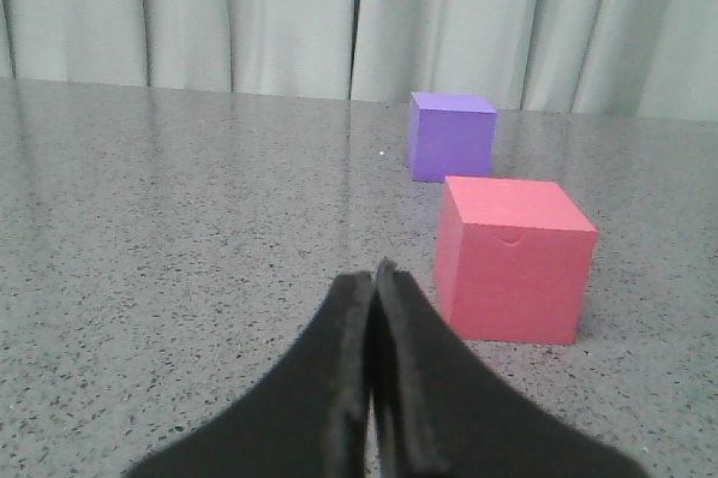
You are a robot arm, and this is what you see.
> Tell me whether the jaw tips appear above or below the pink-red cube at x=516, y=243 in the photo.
below
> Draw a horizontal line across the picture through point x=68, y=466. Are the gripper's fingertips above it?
yes
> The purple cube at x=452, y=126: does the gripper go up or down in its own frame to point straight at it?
down
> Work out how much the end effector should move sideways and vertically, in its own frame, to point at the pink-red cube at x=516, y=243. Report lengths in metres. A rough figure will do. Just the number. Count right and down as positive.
[0.07, 0.05]
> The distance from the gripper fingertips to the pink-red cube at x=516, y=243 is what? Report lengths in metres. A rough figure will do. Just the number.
0.16
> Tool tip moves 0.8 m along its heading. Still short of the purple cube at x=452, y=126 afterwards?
no
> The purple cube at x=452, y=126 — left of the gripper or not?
no
